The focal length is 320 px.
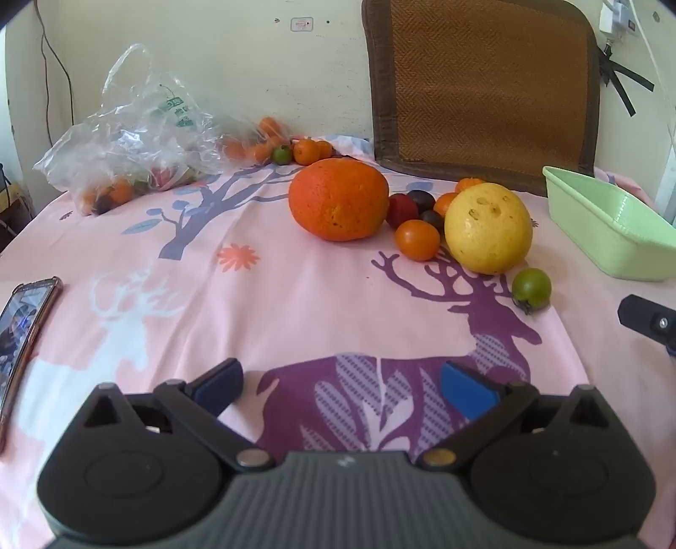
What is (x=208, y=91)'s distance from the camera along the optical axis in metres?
0.409

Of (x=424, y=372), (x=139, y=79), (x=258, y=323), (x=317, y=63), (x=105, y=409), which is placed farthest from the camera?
(x=317, y=63)

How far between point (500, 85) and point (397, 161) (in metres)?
0.209

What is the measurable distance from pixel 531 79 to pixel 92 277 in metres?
0.598

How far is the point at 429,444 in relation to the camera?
12.4cm

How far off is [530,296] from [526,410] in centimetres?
12.3

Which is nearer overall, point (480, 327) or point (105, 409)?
point (105, 409)

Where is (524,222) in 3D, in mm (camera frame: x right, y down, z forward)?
(119, -45, 182)

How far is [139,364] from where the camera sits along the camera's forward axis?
14.8 centimetres

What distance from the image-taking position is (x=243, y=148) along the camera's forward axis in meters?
0.382

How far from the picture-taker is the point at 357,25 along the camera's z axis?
1.103 feet

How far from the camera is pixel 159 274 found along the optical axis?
0.680 ft

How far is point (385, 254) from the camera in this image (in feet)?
0.752

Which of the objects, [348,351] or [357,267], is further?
[357,267]

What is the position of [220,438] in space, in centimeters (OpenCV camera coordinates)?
(-3.0, 3.5, 6.5)

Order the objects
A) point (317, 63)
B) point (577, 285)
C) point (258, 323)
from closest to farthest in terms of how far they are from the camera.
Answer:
point (258, 323) → point (577, 285) → point (317, 63)

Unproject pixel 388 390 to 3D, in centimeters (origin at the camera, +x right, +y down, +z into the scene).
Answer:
(2.0, 4.8, 14.5)

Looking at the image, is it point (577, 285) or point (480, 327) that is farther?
point (577, 285)

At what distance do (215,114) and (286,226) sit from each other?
8.45 inches

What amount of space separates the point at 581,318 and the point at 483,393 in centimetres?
14.5

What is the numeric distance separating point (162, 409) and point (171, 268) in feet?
0.541

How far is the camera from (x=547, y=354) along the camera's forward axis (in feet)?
0.517

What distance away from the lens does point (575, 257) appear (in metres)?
0.240
